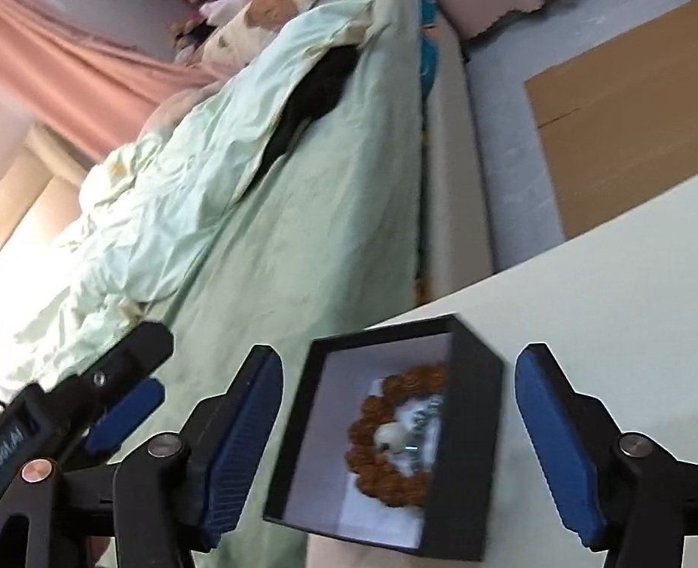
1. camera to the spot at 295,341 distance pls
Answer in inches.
Looks like 16.3 in.
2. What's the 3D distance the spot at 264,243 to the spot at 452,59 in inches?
The distance is about 34.8 in.
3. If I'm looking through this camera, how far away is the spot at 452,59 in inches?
45.1 in from the camera.
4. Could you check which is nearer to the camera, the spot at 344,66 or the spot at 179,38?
The spot at 344,66 is nearer.
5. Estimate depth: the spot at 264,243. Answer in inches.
Its depth is about 22.9 in.
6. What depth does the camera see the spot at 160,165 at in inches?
47.4 in or so.
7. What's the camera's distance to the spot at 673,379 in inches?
6.9 in from the camera.
